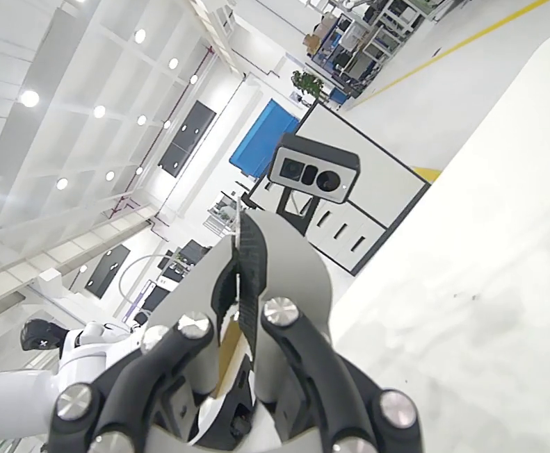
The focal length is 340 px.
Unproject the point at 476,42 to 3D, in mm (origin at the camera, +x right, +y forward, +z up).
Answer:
(1799, 3178, 1644)

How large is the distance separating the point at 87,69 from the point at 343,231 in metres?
4.002

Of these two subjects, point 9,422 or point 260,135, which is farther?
point 260,135

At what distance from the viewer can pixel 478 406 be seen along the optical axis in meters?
0.256

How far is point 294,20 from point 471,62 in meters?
2.961

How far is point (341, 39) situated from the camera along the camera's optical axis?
213.33 inches

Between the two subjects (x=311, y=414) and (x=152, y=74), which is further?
(x=152, y=74)

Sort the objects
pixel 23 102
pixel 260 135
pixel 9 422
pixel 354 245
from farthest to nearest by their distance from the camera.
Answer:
1. pixel 23 102
2. pixel 354 245
3. pixel 260 135
4. pixel 9 422

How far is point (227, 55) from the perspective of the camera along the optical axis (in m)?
6.096

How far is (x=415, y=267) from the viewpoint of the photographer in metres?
0.438

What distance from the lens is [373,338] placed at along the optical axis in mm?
428

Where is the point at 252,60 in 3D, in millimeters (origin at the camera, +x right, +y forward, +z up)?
(-399, 6272, 3146)

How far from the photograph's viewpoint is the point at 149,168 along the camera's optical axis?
6.161 m

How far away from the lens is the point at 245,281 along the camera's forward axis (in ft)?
0.373

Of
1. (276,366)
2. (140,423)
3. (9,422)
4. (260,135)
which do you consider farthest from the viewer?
(260,135)

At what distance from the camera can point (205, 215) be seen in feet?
20.507

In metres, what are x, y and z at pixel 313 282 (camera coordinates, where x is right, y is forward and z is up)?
(0.012, 0.100, -0.016)

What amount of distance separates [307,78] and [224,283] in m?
6.087

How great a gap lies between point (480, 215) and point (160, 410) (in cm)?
41.2

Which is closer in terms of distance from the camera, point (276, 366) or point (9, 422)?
point (276, 366)

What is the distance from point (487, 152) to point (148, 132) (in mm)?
6455

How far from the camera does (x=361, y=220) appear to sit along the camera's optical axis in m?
2.214

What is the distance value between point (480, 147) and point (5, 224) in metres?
5.409
